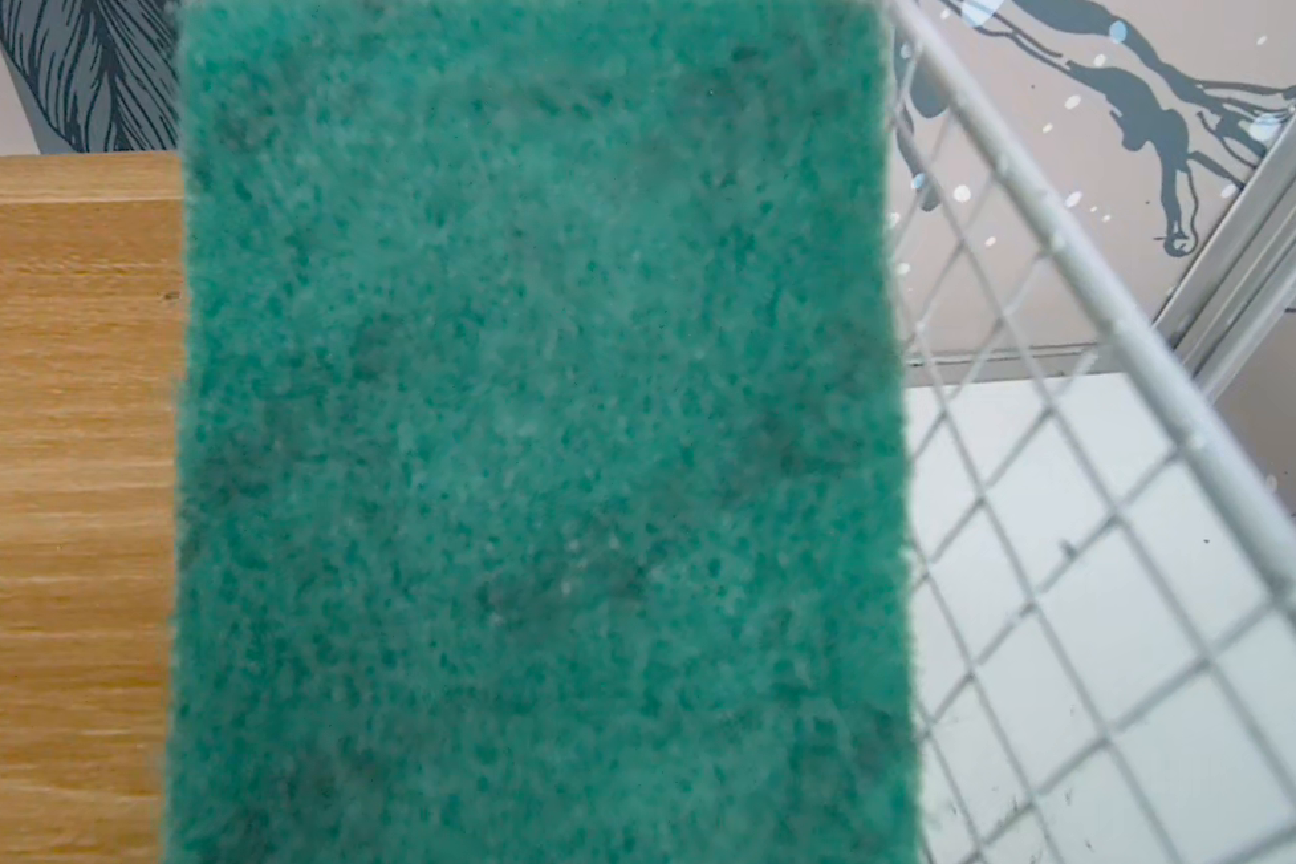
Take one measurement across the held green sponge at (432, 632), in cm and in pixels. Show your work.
Actual span: about 6.5 cm
Opposite edges: (174, 632), (907, 632)
Apparent span = 907 - 174 = 733 px
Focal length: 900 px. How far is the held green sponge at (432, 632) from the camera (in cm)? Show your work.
Depth = focal length * actual span / apparent span = 900 * 6.5 / 733 = 8.0 cm
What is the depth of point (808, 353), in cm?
8.1
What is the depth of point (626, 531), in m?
0.08
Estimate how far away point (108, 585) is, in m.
0.14
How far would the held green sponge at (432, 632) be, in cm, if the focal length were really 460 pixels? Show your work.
Depth = focal length * actual span / apparent span = 460 * 6.5 / 733 = 4.1 cm
